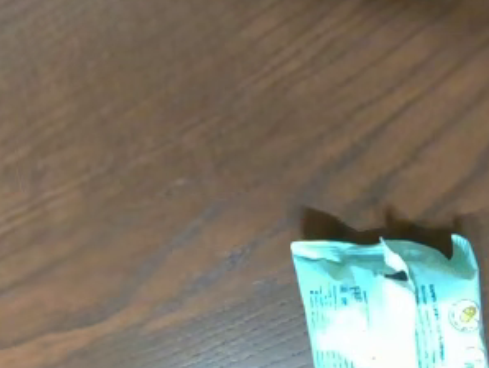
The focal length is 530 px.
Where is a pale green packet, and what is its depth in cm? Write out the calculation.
Position in the image: (391, 296)
Edge pixels: (315, 366), (482, 343)
Span in the image = √((482 - 315)² + (366 - 343)²) = 169 px
Real span ≈ 6.8 cm
Distance = focal length × real span / span in the image = 530 × 6.8 / 169 = 21.3 cm
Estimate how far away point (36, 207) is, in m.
0.29
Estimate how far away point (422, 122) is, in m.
0.24
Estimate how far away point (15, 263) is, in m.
0.30
